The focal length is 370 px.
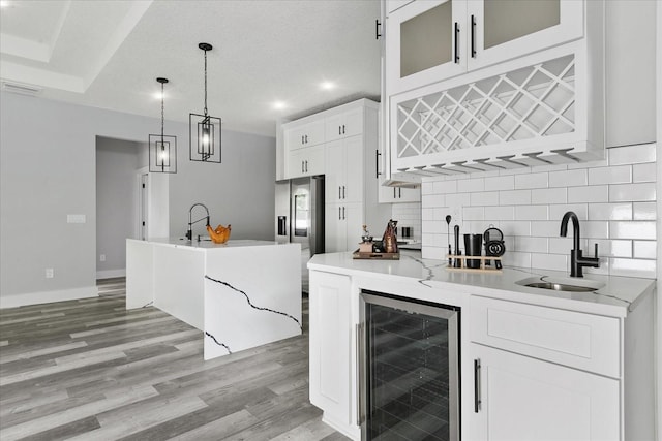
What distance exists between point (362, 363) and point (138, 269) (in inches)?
149

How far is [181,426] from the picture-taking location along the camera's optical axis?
1.98m

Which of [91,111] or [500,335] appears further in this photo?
[91,111]

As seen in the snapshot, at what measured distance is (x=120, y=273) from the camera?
284 inches

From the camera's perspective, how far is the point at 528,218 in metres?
1.83

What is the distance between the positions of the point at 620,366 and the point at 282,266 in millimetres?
2738

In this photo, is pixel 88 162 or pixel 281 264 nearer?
pixel 281 264

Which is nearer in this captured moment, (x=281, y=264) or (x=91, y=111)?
(x=281, y=264)

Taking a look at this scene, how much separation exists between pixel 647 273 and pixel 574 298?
0.65m

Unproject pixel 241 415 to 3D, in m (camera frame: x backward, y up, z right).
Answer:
(-2.09, -1.10, -0.50)

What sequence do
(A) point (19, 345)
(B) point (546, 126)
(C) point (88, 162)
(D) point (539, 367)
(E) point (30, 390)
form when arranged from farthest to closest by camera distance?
(C) point (88, 162) > (A) point (19, 345) > (E) point (30, 390) > (B) point (546, 126) > (D) point (539, 367)

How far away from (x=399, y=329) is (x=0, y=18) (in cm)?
463

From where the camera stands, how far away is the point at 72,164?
514 centimetres

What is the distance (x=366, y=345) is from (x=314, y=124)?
416cm

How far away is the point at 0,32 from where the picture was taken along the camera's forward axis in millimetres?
3877

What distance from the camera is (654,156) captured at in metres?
1.48

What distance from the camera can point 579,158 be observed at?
158cm

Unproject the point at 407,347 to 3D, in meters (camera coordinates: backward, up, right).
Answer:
(-1.61, -0.55, 0.33)

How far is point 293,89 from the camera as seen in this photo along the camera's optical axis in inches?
177

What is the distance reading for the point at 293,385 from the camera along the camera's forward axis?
2461 mm

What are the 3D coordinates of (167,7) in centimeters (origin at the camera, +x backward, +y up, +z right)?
(-275, 158, -121)

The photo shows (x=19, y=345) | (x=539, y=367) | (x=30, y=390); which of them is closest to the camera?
(x=539, y=367)

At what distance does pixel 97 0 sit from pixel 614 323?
3975 millimetres
